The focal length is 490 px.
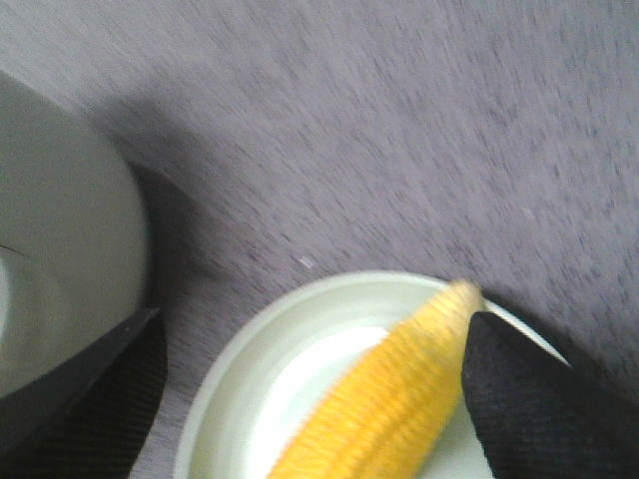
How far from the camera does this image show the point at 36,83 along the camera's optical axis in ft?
1.502

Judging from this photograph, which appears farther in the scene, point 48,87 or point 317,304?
point 48,87

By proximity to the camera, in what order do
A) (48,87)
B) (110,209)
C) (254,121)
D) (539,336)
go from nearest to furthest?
(539,336) < (110,209) < (254,121) < (48,87)

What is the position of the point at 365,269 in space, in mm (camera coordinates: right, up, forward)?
(26, -26, 273)

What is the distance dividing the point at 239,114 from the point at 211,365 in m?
0.174

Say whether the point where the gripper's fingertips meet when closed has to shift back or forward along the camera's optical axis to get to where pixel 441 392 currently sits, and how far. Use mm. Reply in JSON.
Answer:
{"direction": "forward", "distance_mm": 79}

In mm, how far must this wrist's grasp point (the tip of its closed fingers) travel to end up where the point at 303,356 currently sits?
143

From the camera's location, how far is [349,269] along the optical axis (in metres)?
0.277

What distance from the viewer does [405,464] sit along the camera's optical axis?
19.6 cm

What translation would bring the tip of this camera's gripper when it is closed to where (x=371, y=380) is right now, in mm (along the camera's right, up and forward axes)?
(22, -36, 87)

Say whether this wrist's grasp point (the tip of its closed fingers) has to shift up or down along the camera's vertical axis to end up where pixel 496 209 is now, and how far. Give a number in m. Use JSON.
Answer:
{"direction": "up", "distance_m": 0.038}

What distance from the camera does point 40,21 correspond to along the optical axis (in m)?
0.494

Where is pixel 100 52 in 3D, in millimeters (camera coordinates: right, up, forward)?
(-194, 152, 439)

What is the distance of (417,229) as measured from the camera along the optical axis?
269 millimetres

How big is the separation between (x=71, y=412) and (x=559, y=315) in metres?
0.212

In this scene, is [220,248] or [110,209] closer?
[110,209]

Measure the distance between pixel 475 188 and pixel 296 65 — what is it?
16.1cm

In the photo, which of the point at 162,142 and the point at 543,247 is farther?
the point at 162,142

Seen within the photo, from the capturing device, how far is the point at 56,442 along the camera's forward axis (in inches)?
2.81

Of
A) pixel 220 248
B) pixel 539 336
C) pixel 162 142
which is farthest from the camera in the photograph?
pixel 162 142

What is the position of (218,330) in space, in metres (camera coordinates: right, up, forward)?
(-0.061, -0.064, 0.295)

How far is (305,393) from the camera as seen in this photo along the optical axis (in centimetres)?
25.4

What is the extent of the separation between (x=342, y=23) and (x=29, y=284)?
10.20 inches

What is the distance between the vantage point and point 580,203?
24.5 centimetres

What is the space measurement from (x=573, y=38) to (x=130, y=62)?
1.096 ft

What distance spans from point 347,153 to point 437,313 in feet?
0.435

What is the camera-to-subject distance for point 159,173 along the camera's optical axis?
360 millimetres
